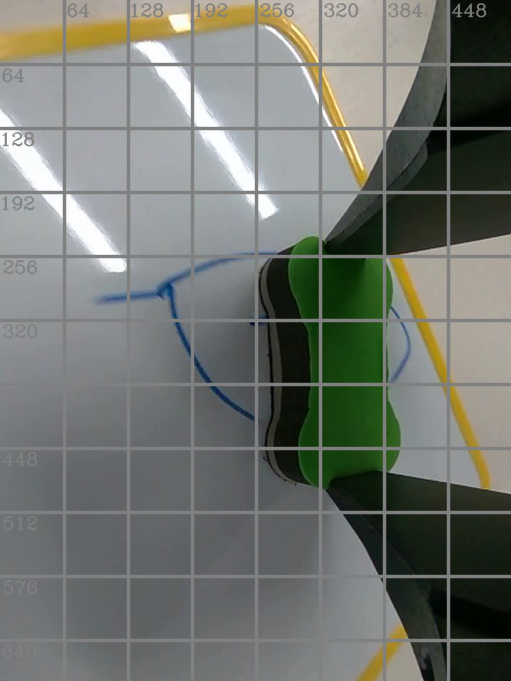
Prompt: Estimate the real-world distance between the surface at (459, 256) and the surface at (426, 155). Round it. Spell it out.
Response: fifteen centimetres

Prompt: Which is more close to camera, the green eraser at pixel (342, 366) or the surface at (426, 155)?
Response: the surface at (426, 155)

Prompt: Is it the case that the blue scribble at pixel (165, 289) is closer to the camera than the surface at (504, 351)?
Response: yes

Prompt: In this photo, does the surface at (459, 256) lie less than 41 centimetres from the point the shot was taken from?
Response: yes

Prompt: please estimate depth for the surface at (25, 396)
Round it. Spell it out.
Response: eleven centimetres

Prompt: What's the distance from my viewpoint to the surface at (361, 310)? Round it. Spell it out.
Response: fourteen centimetres

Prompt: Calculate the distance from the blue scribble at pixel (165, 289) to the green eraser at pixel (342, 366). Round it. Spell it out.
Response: five centimetres

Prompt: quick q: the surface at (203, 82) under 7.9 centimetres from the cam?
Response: no

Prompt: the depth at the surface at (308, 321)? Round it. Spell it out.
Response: thirteen centimetres

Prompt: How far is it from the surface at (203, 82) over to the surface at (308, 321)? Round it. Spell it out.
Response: eight centimetres

